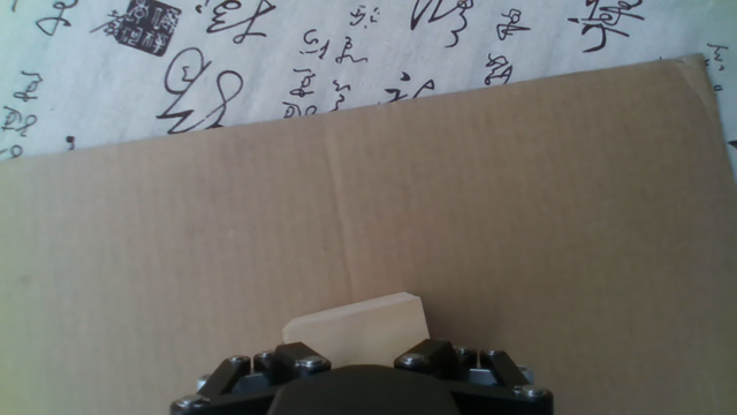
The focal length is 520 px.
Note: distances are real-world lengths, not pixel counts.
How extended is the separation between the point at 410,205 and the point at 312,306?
0.249 ft

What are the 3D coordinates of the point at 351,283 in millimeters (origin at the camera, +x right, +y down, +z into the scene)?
(-11, 43, 280)

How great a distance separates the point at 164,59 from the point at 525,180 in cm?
21.6

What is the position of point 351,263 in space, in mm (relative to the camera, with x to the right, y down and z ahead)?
(-11, 33, 282)

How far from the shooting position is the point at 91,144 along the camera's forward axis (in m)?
0.29

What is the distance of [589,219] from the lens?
29.2cm

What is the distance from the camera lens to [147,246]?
27.8 cm

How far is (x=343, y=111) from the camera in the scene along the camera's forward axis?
29.4 cm

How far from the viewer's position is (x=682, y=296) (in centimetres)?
28.9

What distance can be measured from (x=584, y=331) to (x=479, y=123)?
0.13 m

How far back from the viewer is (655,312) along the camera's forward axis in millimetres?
287

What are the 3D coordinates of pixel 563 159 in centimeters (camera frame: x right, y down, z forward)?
(10.9, -2.4, 29.6)

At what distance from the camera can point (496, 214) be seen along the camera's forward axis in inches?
11.39

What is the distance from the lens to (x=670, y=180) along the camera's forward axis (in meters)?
0.30

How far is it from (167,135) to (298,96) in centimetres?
7.6

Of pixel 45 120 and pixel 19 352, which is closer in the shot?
pixel 19 352

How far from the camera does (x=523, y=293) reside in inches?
11.18

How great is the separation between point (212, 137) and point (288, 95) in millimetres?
49

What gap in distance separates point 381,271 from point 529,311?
0.272 feet

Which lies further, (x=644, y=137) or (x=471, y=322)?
(x=644, y=137)
